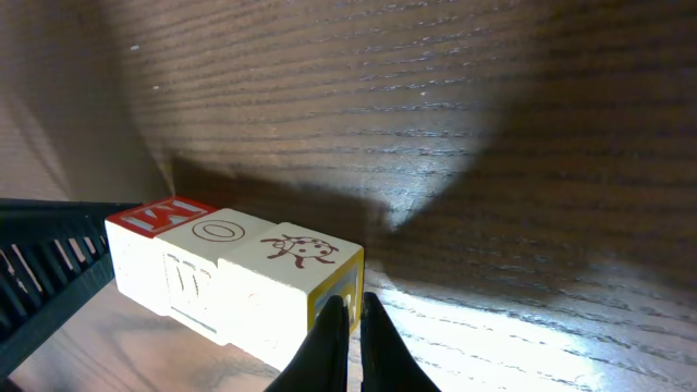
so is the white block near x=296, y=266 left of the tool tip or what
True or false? True
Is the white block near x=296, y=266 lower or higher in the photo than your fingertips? In the photo, the white block near x=296, y=266 appears higher than the fingertips.
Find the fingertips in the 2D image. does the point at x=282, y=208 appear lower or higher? The point at x=282, y=208 is higher in the 2D image.
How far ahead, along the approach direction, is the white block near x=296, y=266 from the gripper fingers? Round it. 1 centimeter from the fingertips.
